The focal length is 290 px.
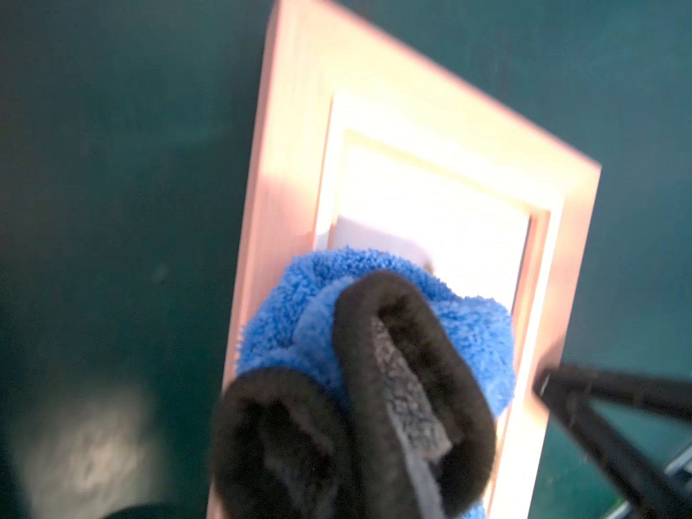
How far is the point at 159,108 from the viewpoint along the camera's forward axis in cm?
7.8

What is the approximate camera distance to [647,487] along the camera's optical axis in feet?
0.33

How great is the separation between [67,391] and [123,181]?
0.05m

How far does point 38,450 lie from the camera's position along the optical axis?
0.08m

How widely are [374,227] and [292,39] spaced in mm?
58

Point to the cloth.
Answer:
[368, 323]

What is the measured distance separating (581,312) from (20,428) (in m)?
0.23

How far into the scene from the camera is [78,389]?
0.08 meters

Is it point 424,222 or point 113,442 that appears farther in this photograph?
point 424,222

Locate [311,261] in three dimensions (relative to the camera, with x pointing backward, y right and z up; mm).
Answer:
(-83, -10, -1)

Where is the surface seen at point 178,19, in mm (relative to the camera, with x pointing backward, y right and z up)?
(-78, -43, 58)

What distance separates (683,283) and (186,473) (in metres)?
0.33

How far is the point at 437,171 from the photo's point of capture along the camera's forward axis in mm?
111

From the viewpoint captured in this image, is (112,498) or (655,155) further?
(655,155)

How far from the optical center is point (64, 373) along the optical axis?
3.01 inches

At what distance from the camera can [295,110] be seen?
0.284 ft

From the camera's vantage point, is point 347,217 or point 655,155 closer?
point 347,217

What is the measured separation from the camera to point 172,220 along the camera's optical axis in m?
0.08
